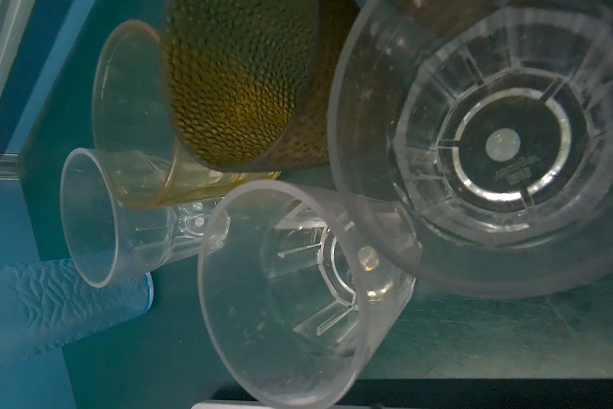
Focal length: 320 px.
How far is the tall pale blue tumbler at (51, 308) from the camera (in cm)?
26.1
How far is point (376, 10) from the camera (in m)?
0.083
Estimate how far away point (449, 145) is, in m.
0.158
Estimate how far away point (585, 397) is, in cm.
14.0
